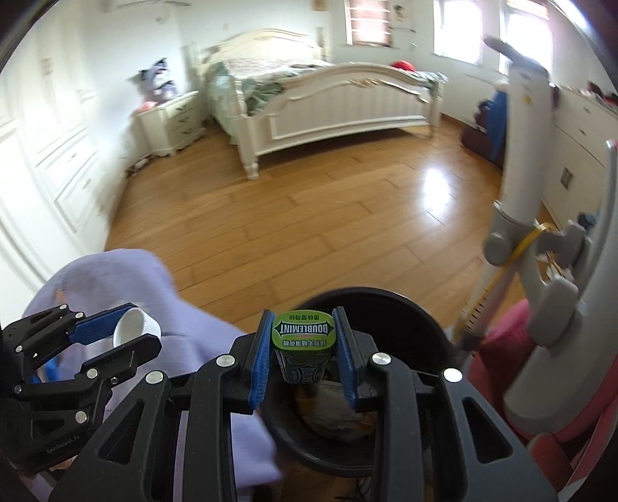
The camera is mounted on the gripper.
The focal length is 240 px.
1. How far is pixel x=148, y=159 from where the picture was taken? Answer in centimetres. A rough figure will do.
~200 cm.
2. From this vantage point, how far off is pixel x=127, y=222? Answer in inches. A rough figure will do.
~51 in.
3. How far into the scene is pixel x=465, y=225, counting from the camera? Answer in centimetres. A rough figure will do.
~103 cm.
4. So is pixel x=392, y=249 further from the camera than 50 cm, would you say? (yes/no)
Yes.
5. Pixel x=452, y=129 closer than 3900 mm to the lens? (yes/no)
Yes.
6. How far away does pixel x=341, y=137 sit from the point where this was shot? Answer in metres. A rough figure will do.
~1.81 m.
